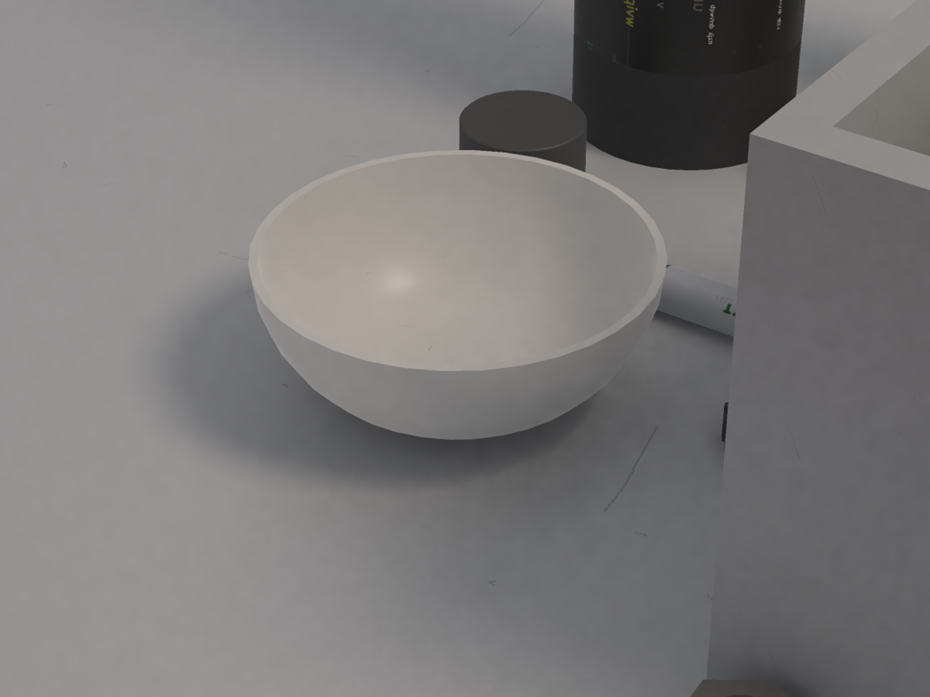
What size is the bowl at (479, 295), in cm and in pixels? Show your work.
Physical size ~ 12.3 cm
Edges: (255, 295), (660, 295)
Apparent size = 660 - 255 = 405 px
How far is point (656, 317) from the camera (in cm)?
73.0
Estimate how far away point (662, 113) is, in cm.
80.2
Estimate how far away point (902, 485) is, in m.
0.506
